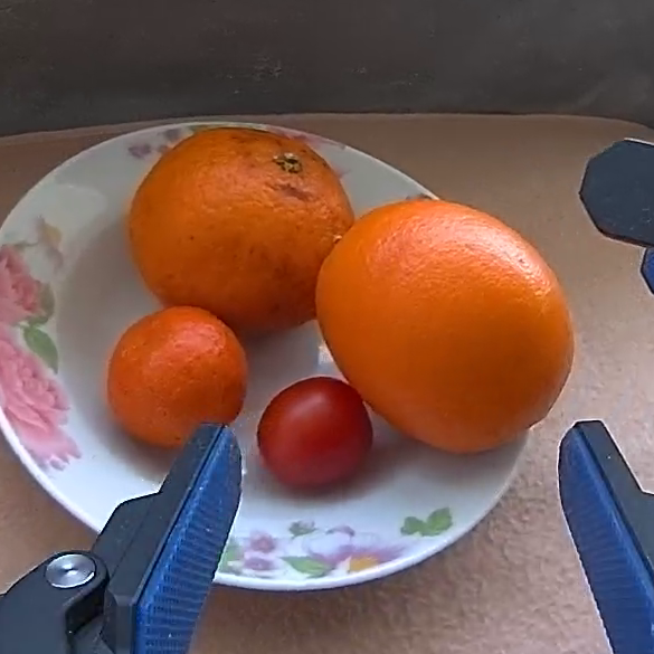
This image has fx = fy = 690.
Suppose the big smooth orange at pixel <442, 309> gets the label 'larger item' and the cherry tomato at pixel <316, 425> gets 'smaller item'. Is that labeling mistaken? no
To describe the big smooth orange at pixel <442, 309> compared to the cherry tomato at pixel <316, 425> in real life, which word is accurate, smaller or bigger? bigger
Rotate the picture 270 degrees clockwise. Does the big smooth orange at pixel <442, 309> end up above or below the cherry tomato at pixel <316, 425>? above
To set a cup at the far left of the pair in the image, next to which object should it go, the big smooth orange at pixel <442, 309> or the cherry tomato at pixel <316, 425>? the cherry tomato
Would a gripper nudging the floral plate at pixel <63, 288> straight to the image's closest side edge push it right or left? left
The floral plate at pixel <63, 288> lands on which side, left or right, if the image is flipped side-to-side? right
